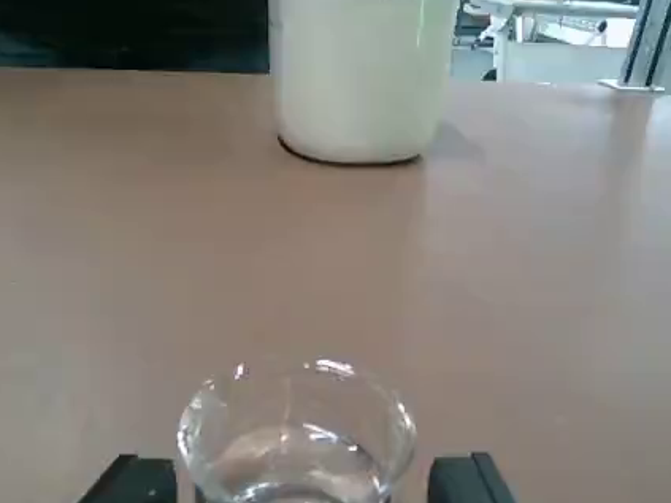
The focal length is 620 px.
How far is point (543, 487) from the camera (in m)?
0.197
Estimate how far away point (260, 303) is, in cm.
28.2
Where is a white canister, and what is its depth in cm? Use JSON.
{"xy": [360, 21], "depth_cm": 39.8}
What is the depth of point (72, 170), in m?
0.407
